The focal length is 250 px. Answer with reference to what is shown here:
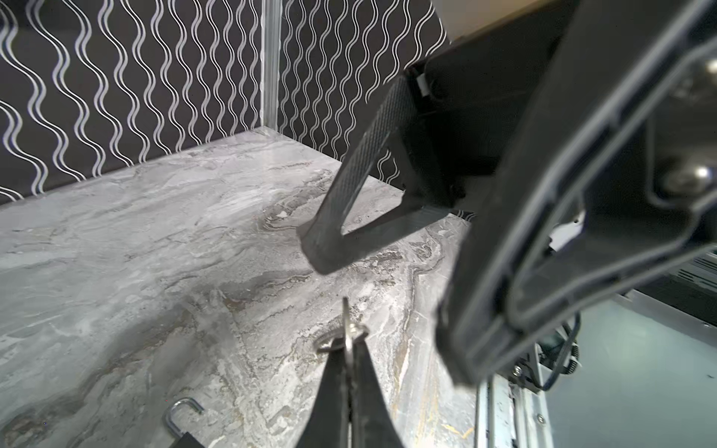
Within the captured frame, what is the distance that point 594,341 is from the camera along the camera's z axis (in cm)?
42.5

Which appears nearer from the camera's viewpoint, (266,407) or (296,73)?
(266,407)

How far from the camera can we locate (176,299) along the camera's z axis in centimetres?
32.8

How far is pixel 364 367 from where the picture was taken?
0.245ft

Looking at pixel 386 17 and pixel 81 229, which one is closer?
pixel 81 229

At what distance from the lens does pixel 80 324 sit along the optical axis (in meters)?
0.28

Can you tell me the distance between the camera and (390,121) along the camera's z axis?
10.5 centimetres

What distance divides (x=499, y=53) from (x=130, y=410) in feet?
1.25

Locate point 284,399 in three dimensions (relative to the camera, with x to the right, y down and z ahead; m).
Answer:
(-0.074, 0.194, 0.274)

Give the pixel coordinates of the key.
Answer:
[351,329]

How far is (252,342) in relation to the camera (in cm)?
31.0

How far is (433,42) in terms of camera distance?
0.54 metres

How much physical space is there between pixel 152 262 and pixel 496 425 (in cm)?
49.3

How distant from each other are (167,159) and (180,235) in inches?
9.52

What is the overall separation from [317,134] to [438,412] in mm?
709

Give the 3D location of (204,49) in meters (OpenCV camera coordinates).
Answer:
(-0.346, -0.351, 0.588)

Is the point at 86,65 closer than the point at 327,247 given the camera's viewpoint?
No

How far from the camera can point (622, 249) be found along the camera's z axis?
63 millimetres
